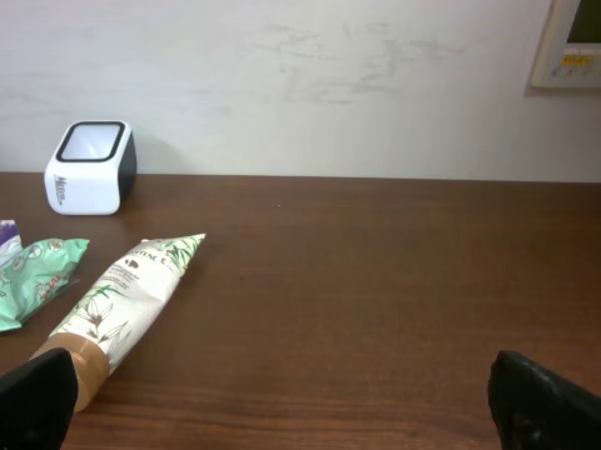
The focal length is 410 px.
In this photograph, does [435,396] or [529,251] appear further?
[529,251]

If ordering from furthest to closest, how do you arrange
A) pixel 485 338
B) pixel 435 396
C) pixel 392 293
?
pixel 392 293 → pixel 485 338 → pixel 435 396

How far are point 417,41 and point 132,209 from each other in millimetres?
441

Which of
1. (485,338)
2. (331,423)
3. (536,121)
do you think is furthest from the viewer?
(536,121)

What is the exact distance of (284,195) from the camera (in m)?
0.575

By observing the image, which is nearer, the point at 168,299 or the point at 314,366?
the point at 314,366

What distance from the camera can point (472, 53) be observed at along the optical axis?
0.560 metres

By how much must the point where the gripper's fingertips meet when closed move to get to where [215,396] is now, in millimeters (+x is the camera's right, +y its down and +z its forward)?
(-54, 88, 191)

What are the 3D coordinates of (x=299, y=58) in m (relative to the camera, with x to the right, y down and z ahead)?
(-0.001, -0.228, 0.553)

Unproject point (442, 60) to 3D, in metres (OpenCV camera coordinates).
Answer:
(0.193, -0.225, 0.564)

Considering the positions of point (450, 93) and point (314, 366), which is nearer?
point (314, 366)

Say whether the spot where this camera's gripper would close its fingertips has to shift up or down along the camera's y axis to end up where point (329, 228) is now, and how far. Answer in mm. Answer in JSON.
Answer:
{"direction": "up", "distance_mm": 31}

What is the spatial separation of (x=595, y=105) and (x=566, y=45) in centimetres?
10.7

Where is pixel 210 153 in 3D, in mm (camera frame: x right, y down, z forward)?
(-138, -110, 616)

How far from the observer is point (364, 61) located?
0.560 meters

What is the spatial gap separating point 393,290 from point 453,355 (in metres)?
0.086

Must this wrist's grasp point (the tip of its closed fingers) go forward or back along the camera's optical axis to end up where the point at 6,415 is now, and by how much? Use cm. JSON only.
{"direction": "back", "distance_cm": 2.5}

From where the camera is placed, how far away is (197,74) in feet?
1.831

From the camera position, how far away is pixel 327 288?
398 mm

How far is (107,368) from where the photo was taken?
26.6 cm

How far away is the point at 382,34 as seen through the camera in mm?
544

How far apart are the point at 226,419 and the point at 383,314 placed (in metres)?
0.167

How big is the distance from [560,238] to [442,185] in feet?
0.575

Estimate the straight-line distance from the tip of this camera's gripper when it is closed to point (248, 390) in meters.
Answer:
0.216

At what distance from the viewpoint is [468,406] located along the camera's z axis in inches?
11.38

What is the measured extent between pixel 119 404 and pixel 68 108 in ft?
1.554

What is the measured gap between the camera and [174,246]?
389 mm
